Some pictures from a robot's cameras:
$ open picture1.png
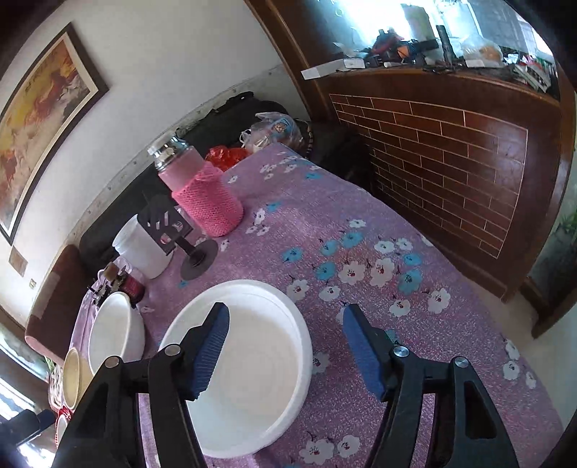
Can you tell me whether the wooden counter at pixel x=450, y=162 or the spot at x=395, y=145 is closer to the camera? wooden counter at pixel x=450, y=162
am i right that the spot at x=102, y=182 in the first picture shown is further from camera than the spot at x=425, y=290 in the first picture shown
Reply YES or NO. YES.
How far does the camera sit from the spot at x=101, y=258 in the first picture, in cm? 123.8
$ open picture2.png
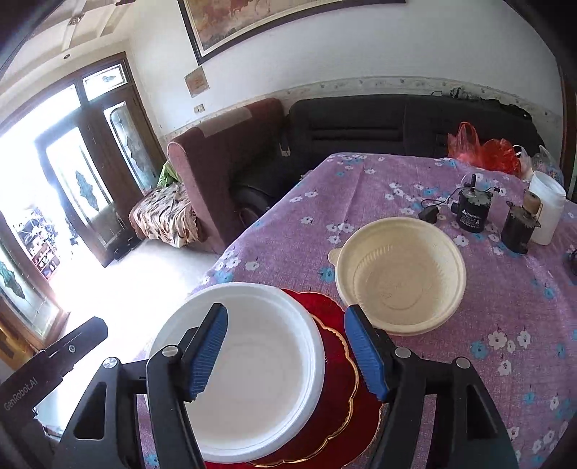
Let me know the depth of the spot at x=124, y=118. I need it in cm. 198.7
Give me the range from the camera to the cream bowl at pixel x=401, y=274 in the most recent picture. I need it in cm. 24.5
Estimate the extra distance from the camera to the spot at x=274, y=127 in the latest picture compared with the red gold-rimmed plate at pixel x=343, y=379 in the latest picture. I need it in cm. 132.5
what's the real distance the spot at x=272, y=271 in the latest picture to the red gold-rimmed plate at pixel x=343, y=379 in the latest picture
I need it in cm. 17.7
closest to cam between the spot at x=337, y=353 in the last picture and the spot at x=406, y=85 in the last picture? spot at x=337, y=353 in the last picture
